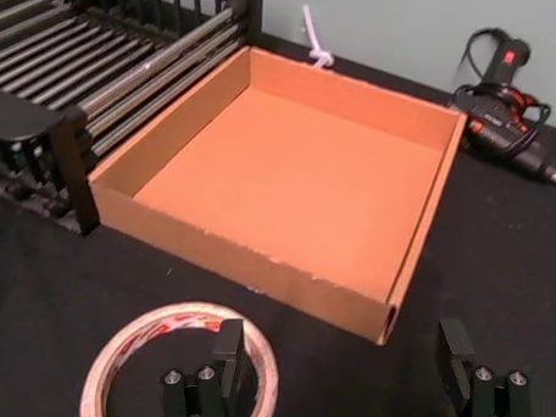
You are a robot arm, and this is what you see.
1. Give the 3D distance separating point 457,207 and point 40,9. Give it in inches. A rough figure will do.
17
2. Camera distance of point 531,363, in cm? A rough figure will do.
26
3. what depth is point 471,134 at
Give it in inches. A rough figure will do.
15
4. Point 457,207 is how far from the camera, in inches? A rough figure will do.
14
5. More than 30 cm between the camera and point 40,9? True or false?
True
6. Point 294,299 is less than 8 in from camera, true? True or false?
False
